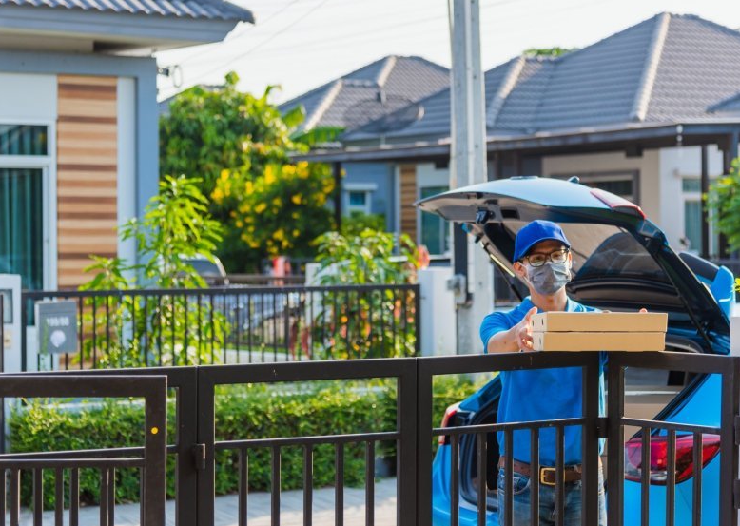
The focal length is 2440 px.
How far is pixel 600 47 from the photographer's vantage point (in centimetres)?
5615

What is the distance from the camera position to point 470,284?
20.4 meters

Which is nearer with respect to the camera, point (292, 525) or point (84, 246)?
point (292, 525)

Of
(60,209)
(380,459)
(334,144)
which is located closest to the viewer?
(380,459)

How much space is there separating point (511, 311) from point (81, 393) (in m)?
2.58

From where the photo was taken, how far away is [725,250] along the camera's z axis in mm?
37588

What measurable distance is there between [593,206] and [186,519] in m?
2.83

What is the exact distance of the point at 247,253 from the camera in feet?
175

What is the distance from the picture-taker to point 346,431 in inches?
704

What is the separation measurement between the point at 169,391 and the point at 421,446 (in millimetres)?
9594

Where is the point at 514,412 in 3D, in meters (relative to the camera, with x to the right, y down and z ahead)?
(0.51, 0.53, 8.60)

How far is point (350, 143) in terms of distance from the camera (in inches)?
2406

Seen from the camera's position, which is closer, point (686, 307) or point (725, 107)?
point (686, 307)

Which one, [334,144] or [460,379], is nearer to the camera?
[460,379]

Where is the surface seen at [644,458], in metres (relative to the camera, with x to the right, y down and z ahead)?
(0.94, 0.67, 8.32)

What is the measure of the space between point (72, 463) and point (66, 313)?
10421 millimetres

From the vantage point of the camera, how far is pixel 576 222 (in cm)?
1008

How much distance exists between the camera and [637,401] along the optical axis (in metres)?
12.4

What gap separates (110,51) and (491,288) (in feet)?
14.1

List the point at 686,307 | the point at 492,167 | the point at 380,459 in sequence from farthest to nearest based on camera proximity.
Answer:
the point at 492,167, the point at 380,459, the point at 686,307

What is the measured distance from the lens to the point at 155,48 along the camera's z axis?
2218 centimetres

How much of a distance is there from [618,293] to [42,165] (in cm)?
1122

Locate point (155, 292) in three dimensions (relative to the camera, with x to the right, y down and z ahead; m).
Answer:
(-1.57, 0.22, 17.91)
